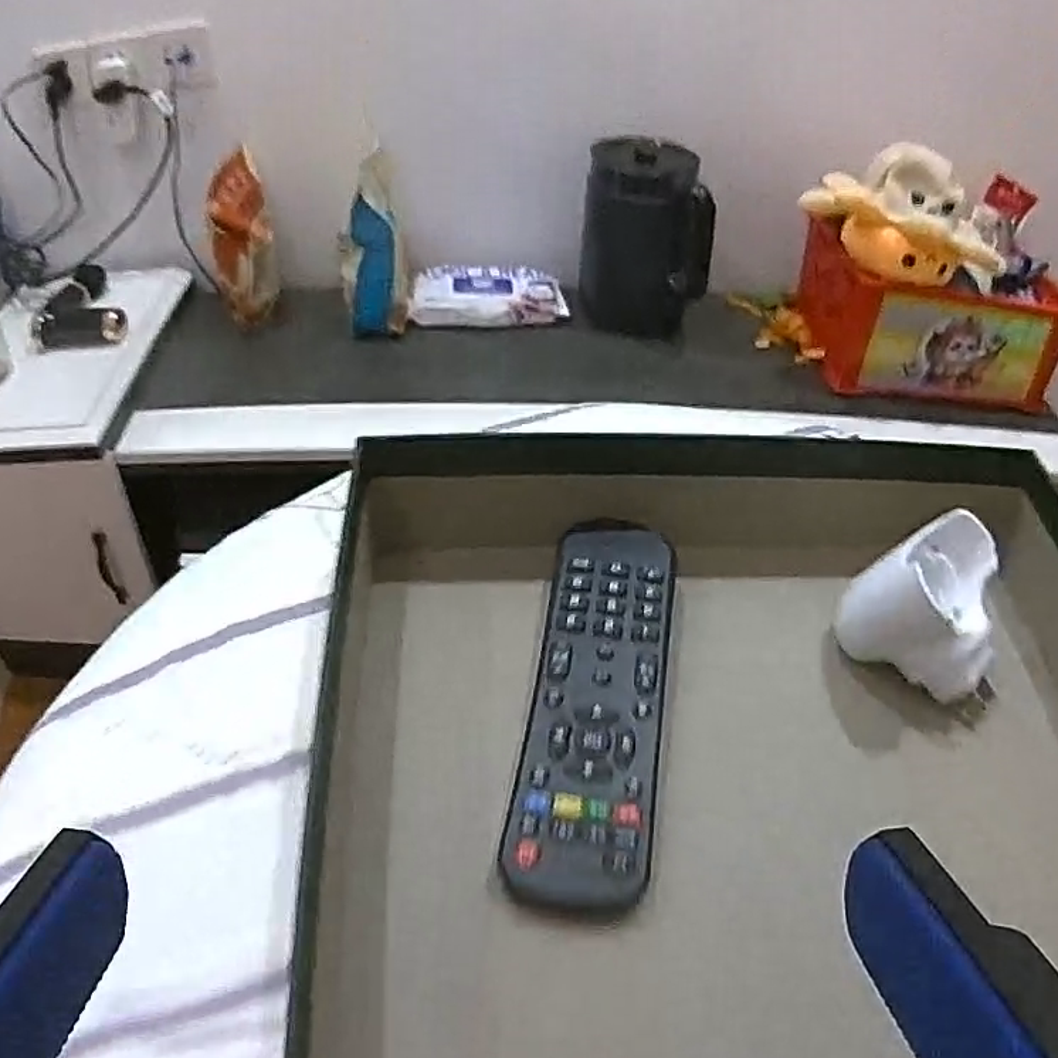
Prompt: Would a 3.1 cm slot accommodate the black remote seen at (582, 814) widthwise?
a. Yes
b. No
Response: b. No

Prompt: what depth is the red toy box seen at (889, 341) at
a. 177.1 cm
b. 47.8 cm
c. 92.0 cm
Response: c. 92.0 cm

